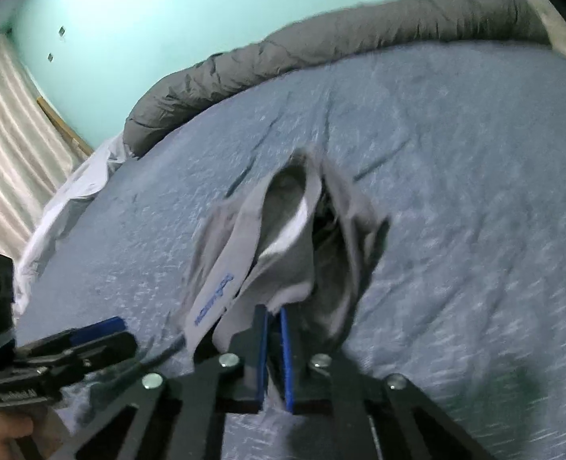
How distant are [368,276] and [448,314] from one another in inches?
2.51

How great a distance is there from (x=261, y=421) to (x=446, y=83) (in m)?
0.505

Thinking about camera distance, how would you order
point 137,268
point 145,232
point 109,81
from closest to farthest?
point 137,268 < point 145,232 < point 109,81

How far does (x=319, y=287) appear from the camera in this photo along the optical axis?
0.477 ft

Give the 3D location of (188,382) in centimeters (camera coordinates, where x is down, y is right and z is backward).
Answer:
(4.7, -2.9, -6.2)

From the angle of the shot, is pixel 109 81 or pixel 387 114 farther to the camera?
pixel 109 81

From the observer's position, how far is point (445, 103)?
0.836 feet

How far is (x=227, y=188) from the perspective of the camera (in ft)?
1.101

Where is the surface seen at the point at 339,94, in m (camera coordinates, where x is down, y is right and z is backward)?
(-0.260, 0.109, -0.411)

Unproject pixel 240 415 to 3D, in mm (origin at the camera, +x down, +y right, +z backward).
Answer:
(125, -28, -129)

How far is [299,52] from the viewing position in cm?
62.6

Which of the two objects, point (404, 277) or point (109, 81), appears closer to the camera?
point (404, 277)

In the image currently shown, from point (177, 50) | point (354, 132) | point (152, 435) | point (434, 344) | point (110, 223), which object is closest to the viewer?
point (152, 435)

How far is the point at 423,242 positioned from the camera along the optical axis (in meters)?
0.157

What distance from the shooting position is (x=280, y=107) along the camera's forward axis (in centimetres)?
49.6

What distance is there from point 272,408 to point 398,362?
84 mm

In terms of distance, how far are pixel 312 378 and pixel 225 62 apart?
97.8 cm

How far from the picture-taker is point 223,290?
5.51 inches

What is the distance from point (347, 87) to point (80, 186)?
1.414 metres

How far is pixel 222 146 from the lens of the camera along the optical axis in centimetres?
47.3

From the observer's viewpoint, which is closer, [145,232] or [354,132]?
[354,132]

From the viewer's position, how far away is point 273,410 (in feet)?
0.410

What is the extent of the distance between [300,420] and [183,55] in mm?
1419
